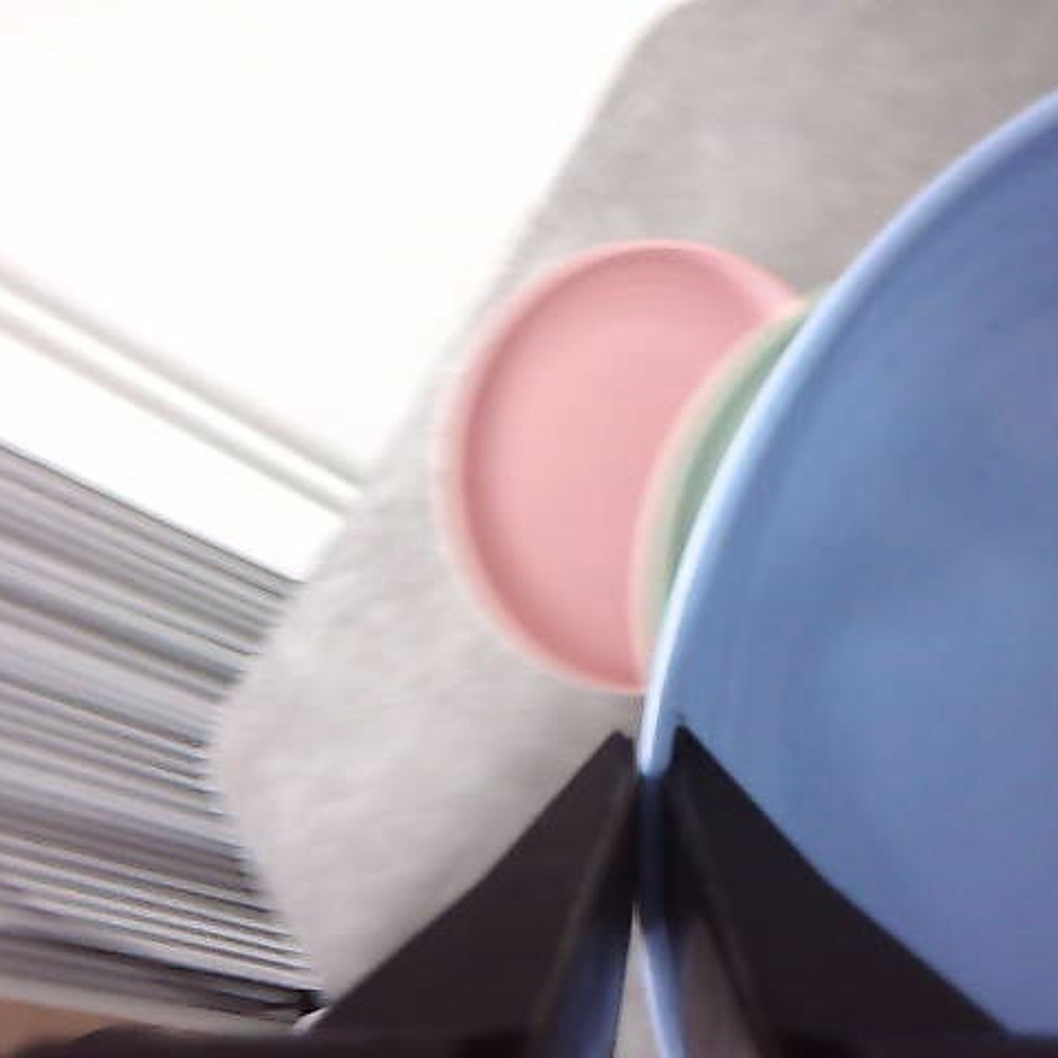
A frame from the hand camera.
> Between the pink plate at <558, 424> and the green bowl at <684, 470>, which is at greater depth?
pink plate
